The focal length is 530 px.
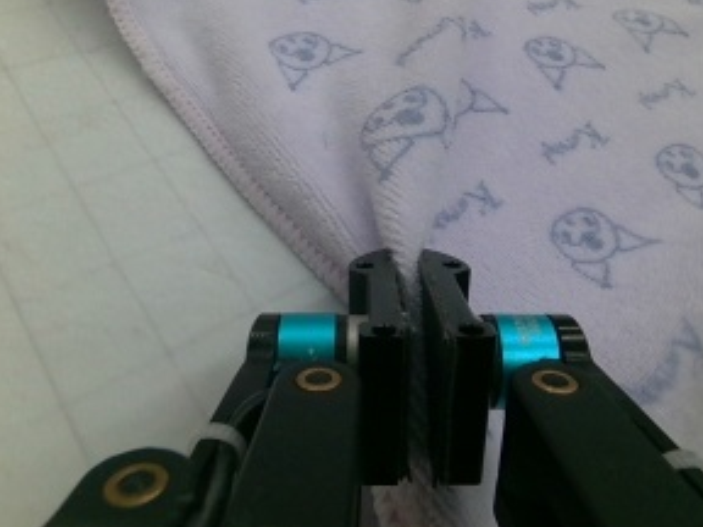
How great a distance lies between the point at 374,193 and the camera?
12.1 cm

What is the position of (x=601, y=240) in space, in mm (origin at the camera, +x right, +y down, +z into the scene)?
(65, -6, 138)

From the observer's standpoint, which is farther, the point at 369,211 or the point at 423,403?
the point at 369,211

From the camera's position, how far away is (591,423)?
0.207 feet

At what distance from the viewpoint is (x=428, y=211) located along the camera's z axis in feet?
0.402

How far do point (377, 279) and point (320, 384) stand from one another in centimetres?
2.7

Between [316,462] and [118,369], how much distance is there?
6.1cm

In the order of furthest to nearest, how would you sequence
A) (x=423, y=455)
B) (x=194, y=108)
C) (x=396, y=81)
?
1. (x=396, y=81)
2. (x=194, y=108)
3. (x=423, y=455)

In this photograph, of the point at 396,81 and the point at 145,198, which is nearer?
the point at 145,198

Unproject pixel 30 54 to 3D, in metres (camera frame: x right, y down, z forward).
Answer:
(-0.088, -0.057, 0.145)

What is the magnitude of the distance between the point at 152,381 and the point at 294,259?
3.6cm

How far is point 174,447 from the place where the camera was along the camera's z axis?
9.6 cm

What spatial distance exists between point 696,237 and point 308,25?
0.132 m

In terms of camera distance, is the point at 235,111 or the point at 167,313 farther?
the point at 235,111

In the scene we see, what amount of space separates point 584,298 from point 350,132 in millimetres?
70

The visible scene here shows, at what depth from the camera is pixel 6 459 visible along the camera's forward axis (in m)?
0.090

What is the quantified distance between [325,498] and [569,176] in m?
0.135

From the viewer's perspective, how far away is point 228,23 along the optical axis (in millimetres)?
161

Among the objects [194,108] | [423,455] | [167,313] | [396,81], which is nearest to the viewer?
[423,455]

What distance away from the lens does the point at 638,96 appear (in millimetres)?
190

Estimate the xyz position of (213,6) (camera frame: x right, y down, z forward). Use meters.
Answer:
(-0.042, -0.079, 0.162)

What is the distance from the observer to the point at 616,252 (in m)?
0.135

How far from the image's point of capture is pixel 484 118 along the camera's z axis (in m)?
0.167
